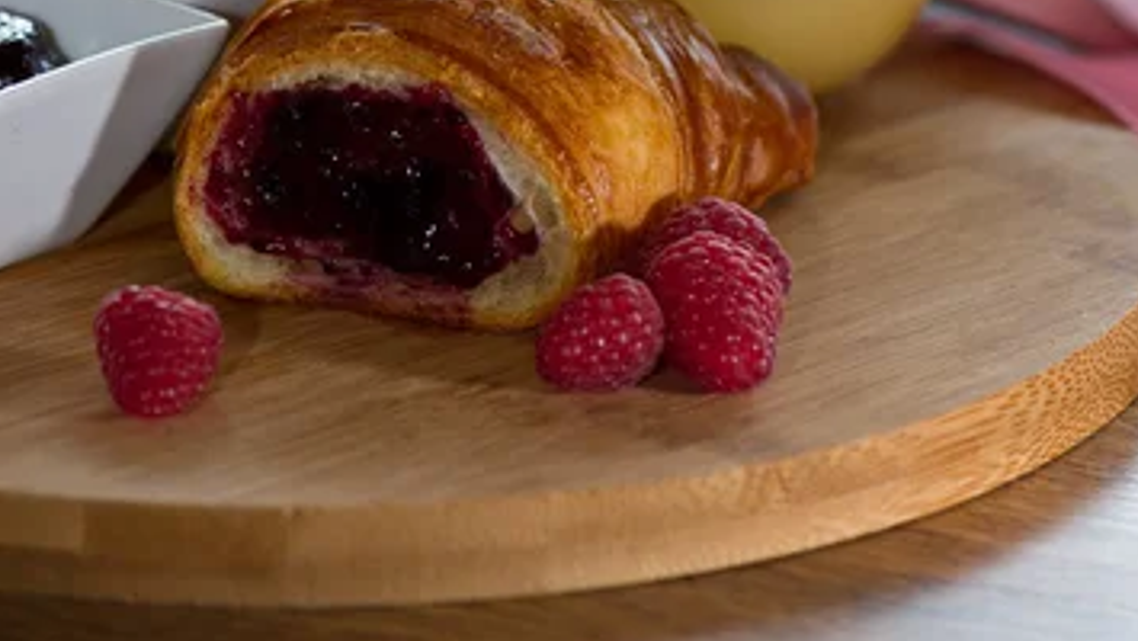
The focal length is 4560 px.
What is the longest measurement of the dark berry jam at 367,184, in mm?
48 mm
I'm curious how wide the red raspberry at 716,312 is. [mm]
23 mm
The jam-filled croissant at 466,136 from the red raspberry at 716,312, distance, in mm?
47 mm
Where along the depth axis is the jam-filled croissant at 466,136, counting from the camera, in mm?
658 mm
